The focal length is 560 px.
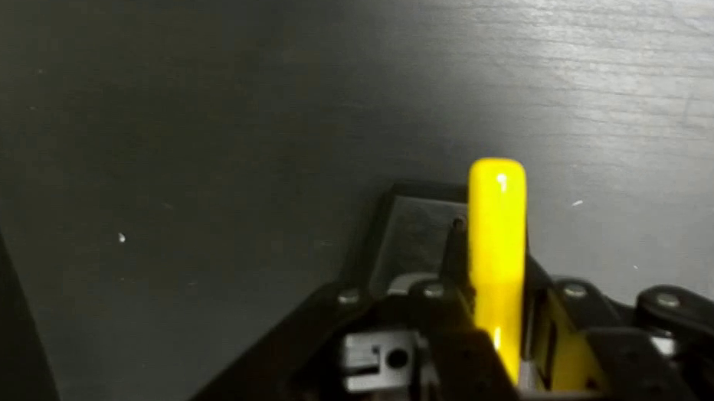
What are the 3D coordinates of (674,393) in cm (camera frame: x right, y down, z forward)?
(5.0, 3.0, 8.6)

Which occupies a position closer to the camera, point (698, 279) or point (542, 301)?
point (542, 301)

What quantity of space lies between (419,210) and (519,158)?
0.05m

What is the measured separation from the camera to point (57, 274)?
279 mm

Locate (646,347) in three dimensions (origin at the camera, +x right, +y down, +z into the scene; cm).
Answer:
(5.1, 2.6, 9.8)

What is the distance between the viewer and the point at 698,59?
23.9cm

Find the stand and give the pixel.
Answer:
[414,235]

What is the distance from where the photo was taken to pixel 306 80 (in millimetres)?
254

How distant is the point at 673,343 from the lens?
3.89 inches

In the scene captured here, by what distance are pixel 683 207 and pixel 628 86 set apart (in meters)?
0.06

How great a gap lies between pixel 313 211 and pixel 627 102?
14.9cm

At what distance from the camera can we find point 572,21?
0.788 ft

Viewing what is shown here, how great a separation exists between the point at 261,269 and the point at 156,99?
0.09m

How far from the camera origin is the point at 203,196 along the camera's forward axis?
10.53 inches

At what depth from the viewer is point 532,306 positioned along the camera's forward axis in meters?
0.15

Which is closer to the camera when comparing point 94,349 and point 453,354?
point 453,354

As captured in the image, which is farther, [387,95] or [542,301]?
[387,95]

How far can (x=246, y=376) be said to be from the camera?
0.10 metres
